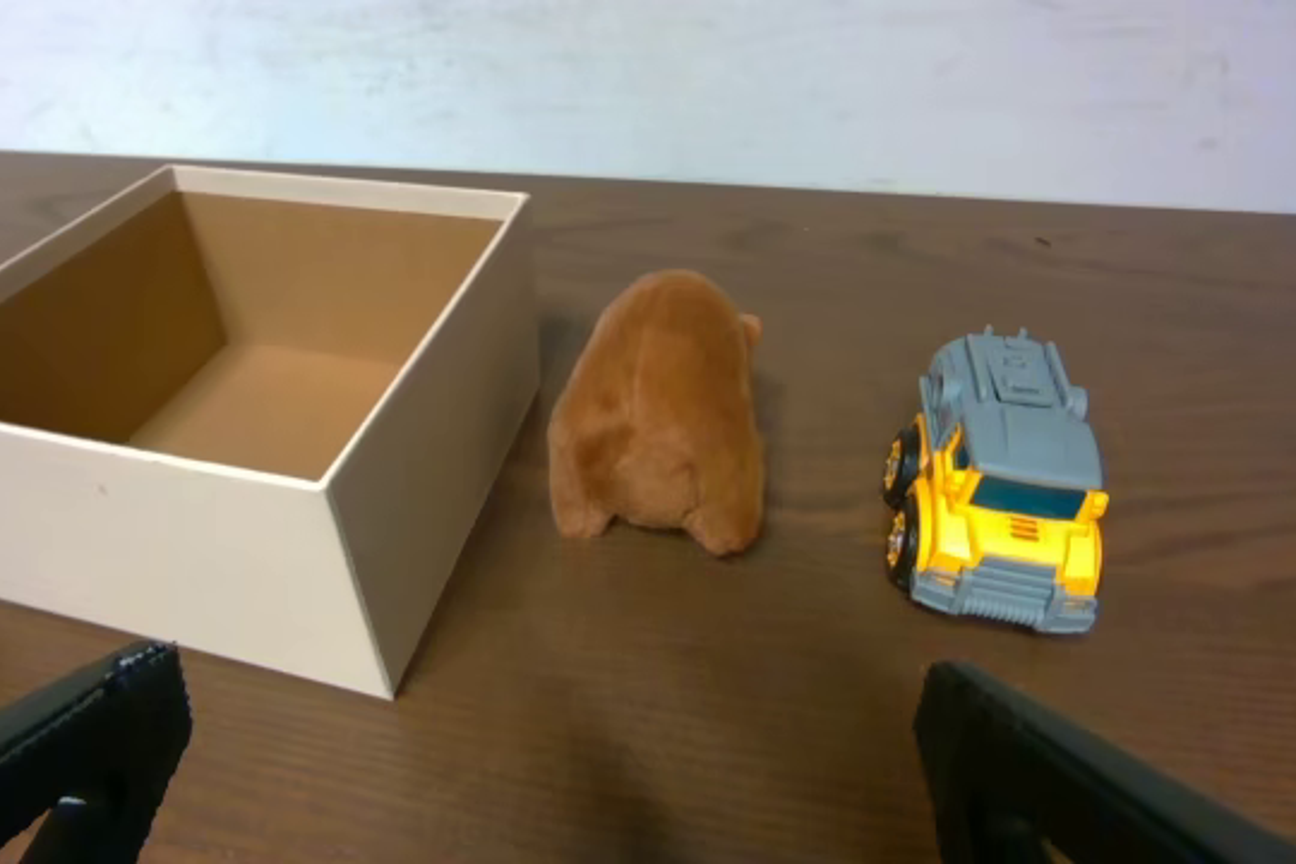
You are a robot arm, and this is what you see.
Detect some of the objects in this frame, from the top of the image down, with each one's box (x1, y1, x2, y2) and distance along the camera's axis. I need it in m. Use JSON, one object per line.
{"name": "brown plush toy", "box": [547, 271, 763, 554], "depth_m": 0.278}
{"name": "yellow gray toy truck", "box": [883, 329, 1109, 634], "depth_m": 0.247}

